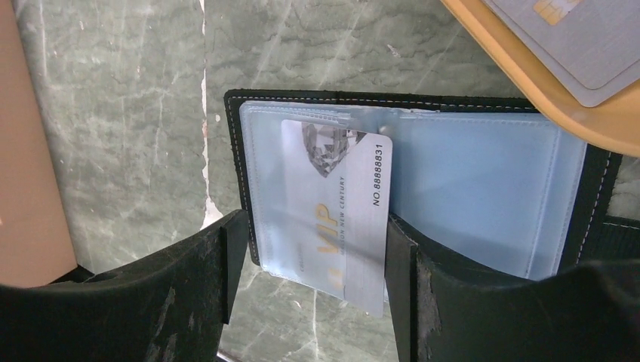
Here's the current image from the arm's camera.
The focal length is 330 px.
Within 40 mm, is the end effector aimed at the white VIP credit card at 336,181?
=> Yes
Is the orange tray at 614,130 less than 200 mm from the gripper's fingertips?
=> Yes
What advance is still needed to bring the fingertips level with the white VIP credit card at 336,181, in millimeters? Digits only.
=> 12
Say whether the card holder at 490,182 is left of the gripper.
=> No
